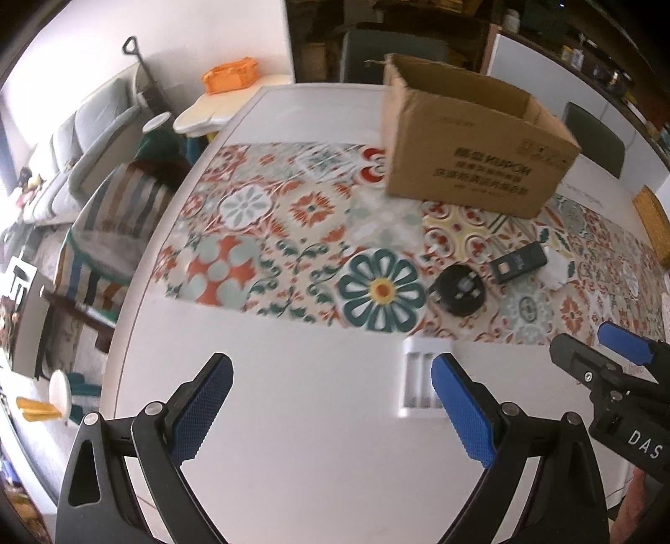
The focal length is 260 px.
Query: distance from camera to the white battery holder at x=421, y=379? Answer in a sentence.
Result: In this image, the depth of the white battery holder at x=421, y=379 is roughly 8.3in.
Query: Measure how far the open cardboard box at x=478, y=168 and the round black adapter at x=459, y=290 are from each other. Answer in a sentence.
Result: Going straight from the open cardboard box at x=478, y=168 to the round black adapter at x=459, y=290 covers 5.6in.
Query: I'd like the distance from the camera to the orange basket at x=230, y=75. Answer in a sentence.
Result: The distance between the lens and the orange basket at x=230, y=75 is 37.8in.
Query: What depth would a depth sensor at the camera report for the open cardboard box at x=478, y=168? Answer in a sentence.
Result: The photo places the open cardboard box at x=478, y=168 at a depth of 9.2in.
